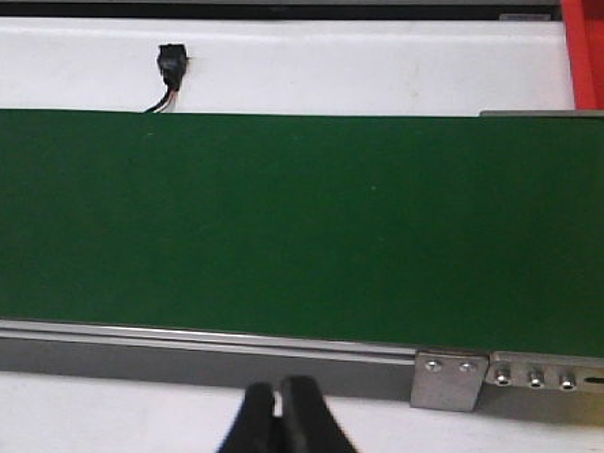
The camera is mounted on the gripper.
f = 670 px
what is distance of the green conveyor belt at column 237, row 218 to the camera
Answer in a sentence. In camera coordinates, the green conveyor belt at column 237, row 218 has a depth of 14.3 inches.
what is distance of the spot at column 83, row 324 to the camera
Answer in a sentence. Looking through the camera, the spot at column 83, row 324 is about 13.2 inches away.
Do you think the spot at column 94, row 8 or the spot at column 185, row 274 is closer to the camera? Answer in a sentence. Between the spot at column 94, row 8 and the spot at column 185, row 274, the one more in the foreground is the spot at column 185, row 274.
